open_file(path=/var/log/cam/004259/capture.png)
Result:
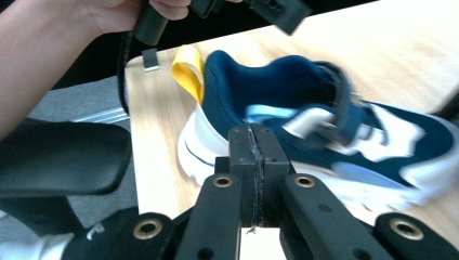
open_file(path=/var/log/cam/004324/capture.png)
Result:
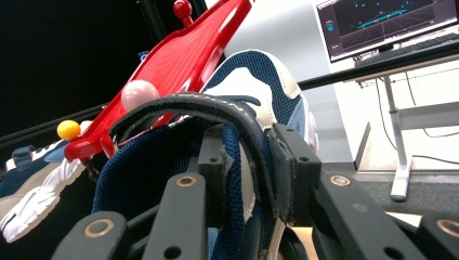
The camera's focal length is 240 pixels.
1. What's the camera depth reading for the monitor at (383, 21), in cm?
about 130.9 cm
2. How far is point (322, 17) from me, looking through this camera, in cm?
about 142.6 cm
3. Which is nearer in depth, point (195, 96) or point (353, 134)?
point (195, 96)
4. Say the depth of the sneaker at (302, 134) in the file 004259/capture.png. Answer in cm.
about 14.3 cm
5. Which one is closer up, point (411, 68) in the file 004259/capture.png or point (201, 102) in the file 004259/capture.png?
point (201, 102) in the file 004259/capture.png
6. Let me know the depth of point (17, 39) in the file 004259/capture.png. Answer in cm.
about 18.8 cm
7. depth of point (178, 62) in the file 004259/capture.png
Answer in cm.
about 15.1 cm
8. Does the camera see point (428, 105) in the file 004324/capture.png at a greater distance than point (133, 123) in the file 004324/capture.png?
yep
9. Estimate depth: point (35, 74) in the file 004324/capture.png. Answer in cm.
about 104.8 cm
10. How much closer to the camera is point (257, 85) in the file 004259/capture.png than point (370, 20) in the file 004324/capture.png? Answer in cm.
115.1 cm
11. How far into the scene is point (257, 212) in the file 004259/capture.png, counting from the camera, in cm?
about 7.9 cm
